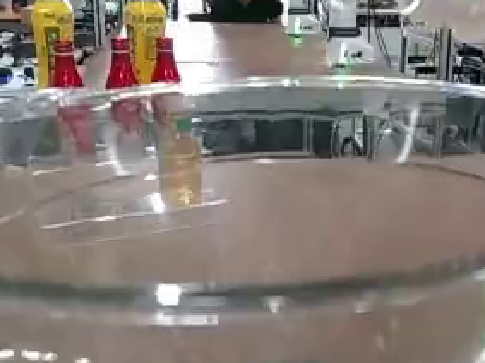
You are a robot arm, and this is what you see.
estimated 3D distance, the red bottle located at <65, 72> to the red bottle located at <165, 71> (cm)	15.2
